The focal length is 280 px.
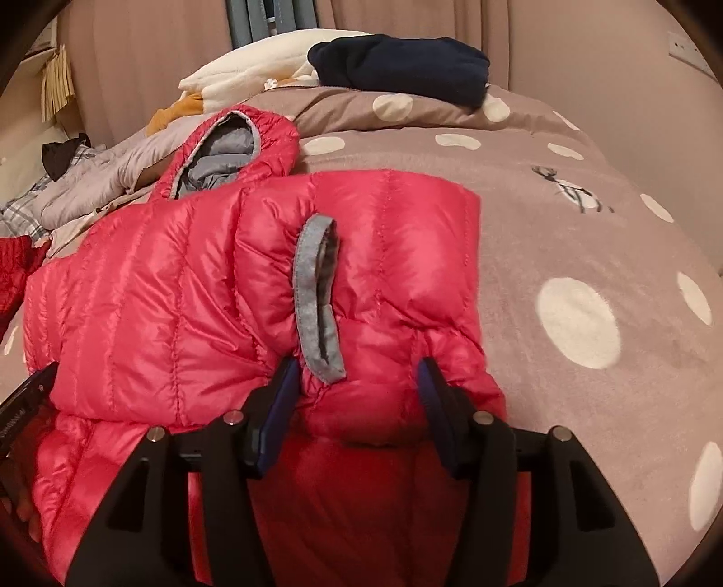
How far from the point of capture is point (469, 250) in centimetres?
11.6

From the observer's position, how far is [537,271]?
6.22 inches

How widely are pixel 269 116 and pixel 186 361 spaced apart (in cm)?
33.0

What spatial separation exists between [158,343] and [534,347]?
18.3cm

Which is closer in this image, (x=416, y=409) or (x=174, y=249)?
(x=416, y=409)

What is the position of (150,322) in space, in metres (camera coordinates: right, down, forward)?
(-0.099, 0.013, 0.102)

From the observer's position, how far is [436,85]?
339 millimetres

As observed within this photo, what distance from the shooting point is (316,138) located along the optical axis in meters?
0.361

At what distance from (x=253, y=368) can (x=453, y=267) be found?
9.1 cm

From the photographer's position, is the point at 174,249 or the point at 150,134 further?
the point at 150,134

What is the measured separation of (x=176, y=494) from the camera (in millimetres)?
45

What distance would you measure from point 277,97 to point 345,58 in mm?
140

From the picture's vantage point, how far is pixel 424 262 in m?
0.109

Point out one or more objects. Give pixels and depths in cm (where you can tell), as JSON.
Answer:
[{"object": "navy folded garment", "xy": [398, 68], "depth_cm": 33.7}, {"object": "grey cuff", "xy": [316, 294]}]

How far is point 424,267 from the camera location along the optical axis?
0.354ft

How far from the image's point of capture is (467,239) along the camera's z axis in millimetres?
119

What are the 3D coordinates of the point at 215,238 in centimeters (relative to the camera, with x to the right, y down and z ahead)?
(-6.9, -2.7, 11.5)

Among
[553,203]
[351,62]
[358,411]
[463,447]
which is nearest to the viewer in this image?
[463,447]
